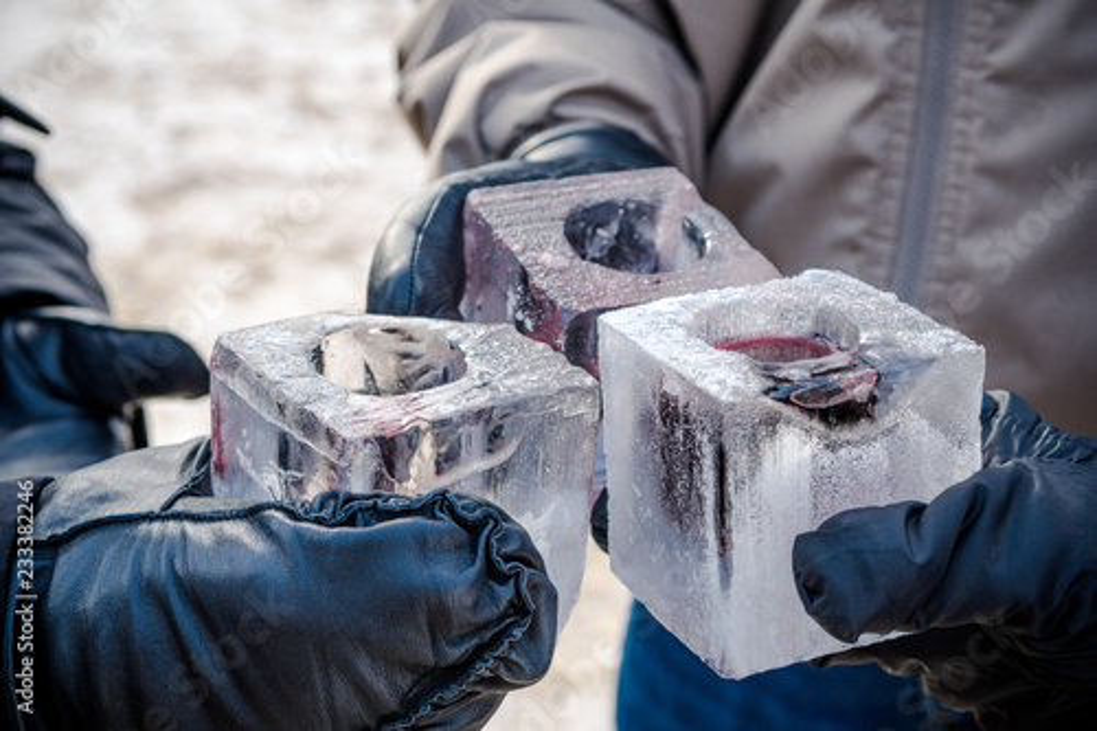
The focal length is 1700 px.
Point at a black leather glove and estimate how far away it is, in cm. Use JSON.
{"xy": [439, 216], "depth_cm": 49.0}
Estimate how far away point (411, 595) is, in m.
0.371
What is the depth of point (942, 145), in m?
0.514
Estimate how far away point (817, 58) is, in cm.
52.2
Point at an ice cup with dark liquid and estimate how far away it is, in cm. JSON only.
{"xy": [409, 422], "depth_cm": 39.3}
